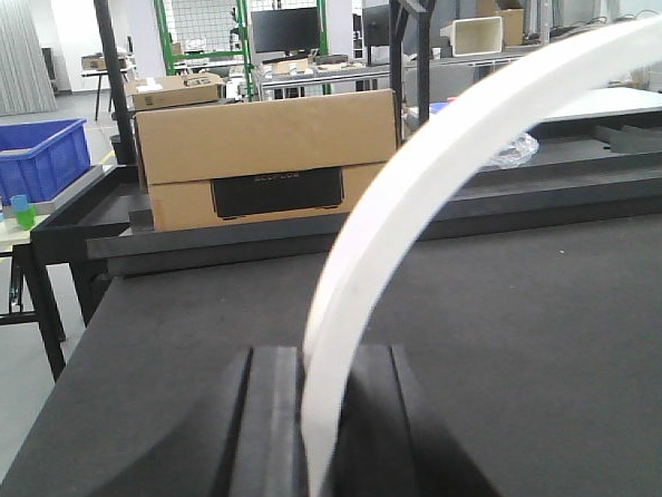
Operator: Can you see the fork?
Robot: No.
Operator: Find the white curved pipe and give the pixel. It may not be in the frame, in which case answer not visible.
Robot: column 414, row 194
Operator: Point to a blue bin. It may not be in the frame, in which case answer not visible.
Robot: column 28, row 155
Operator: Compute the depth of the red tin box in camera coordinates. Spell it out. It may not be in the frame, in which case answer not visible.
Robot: not visible
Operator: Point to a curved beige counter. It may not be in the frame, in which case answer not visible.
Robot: not visible
